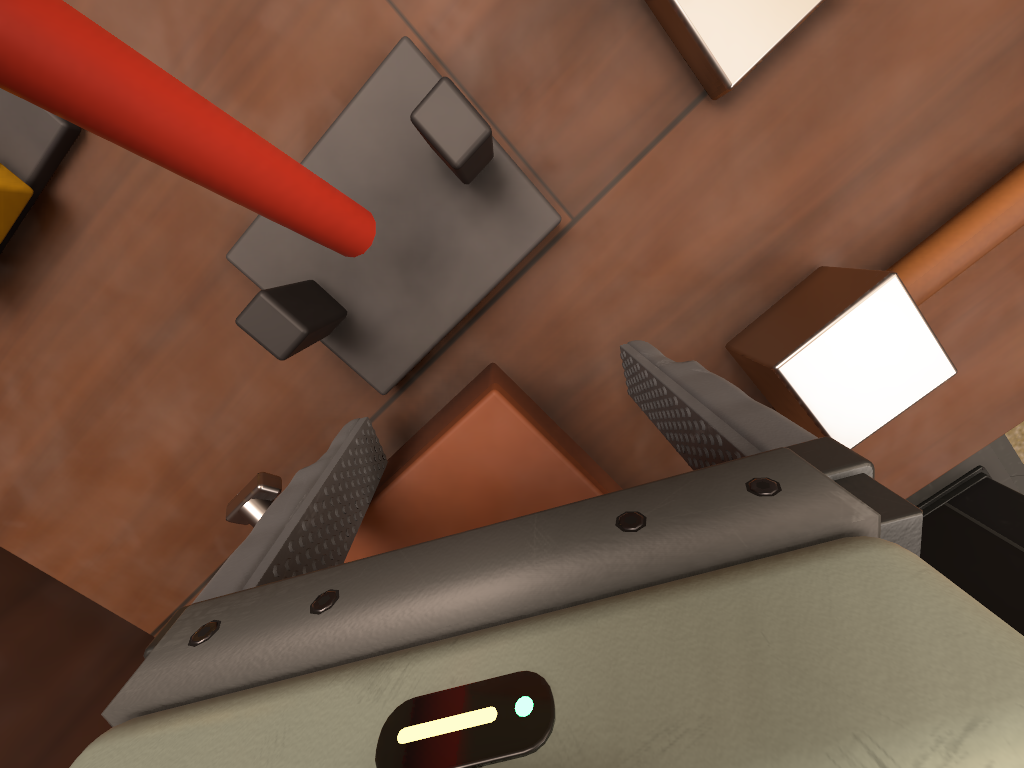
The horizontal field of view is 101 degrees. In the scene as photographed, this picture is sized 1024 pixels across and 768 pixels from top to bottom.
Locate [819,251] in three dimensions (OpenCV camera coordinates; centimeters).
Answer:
(14.0, -6.0, 19.4)

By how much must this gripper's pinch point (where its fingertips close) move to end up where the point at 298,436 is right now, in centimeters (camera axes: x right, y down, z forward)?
(-10.3, 1.7, 3.1)

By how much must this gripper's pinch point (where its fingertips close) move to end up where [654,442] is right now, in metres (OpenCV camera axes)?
(0.080, 0.021, 0.038)

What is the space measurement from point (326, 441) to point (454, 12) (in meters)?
0.194

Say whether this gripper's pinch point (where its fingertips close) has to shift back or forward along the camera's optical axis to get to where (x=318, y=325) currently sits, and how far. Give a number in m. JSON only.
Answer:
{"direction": "back", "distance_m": 0.035}

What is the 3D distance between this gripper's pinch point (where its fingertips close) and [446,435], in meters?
0.036

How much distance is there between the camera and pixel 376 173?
6.43 inches

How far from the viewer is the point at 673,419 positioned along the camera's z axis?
0.437 ft

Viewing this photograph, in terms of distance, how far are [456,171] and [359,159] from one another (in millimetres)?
54

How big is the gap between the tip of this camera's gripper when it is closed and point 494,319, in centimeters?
4.2

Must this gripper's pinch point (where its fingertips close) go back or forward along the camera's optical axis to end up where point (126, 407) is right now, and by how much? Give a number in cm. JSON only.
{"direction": "forward", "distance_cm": 2.4}

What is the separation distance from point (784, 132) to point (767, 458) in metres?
0.174

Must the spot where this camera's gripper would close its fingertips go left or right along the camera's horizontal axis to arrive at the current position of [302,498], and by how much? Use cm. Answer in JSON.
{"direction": "left", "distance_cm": 5.7}

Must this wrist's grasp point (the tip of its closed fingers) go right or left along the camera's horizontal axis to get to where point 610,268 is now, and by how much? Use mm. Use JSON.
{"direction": "right", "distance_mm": 50}

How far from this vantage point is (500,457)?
0.519ft

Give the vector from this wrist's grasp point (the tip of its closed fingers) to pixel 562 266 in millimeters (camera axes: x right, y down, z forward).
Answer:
(28, -63, 7)

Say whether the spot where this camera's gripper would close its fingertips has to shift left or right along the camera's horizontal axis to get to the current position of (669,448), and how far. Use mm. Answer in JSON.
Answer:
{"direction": "right", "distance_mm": 88}

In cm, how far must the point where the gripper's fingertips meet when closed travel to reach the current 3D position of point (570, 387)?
4.4

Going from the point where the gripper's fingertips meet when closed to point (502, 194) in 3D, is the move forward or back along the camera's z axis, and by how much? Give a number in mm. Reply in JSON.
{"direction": "back", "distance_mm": 18}

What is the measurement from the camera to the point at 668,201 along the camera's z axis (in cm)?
18.5
